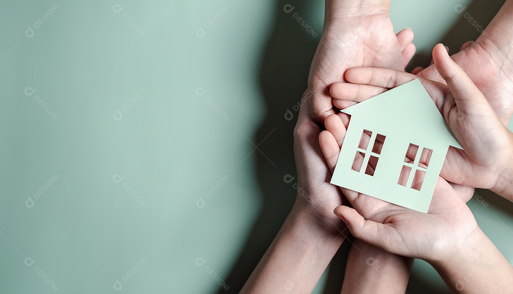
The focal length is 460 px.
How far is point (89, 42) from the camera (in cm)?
46.6
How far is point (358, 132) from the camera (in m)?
0.38
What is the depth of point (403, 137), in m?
0.38
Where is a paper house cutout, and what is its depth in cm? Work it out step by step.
Position in the image: (396, 138)
Edge pixels: (375, 196), (420, 82)
Size in pixels = sqrt((420 - 375)^2 + (196 - 82)^2) = 123 px
Actual size ≈ 10.0 cm
Depth = focal length * actual size / size in pixels = 460 * 10.0 / 123 = 37.4 cm
